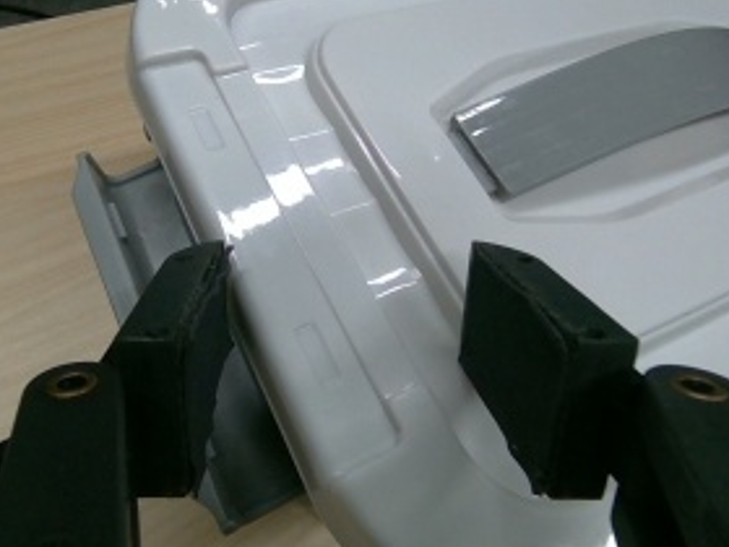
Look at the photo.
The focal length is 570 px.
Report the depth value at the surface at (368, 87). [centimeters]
approximately 15.4 cm
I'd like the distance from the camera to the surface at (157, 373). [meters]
approximately 0.072 m
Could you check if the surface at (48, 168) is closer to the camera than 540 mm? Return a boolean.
true
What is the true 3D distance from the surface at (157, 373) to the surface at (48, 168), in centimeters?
approximately 22.6 cm
